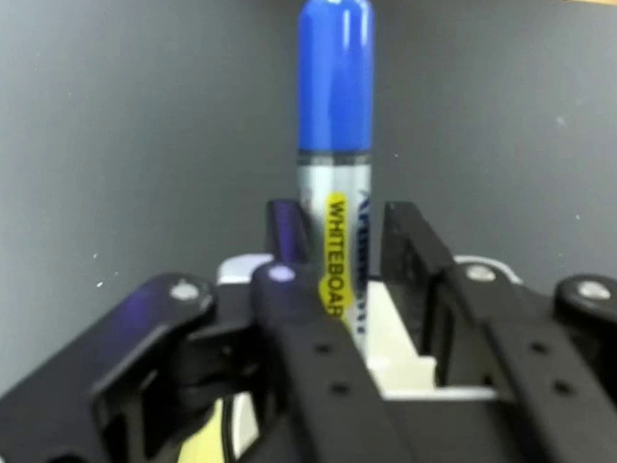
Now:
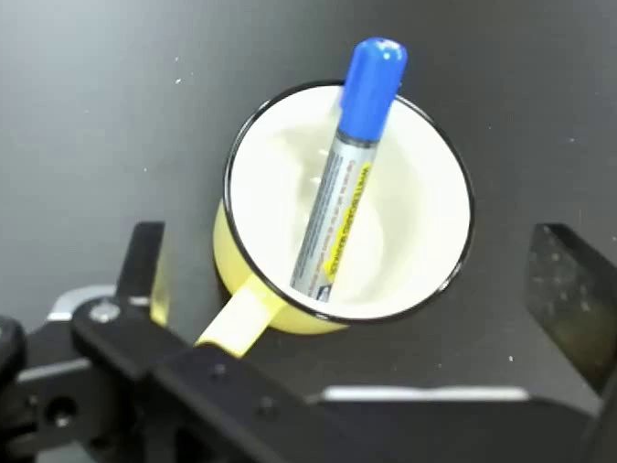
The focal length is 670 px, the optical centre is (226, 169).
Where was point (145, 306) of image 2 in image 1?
on the gripper
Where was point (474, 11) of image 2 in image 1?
[421, 177]
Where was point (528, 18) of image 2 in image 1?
[475, 181]
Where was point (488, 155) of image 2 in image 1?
hidden
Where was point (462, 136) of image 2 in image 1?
hidden
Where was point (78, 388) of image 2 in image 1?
on the gripper
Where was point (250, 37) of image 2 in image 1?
[185, 224]
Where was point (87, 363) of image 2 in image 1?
on the gripper
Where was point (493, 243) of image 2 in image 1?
hidden
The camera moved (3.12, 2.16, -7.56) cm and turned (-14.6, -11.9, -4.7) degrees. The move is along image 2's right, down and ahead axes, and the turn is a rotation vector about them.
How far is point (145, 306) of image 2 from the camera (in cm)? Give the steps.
Same point in image 1: it moves with the camera, so can't triangulate
Depth by eye ≈ 12.2 cm
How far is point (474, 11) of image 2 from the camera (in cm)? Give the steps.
Same point in image 1: (421, 177)
Lens distortion: small
With the camera's turn undone = (421, 177) rotated by (14.6, 11.9, 4.7) degrees = (599, 20)
Disparity in x = 599 - 474 = 125 px
Pixels from centre = 599 - 226 = 373 px
Depth = (focal length * move right - pixels from centre * move ahead) / disparity = (670 * 3.12 - 373 * (-7.56)) / 125 = (2090.4 - (-2819.88)) / 125 = 4910.28 / 125 = 39.3 cm
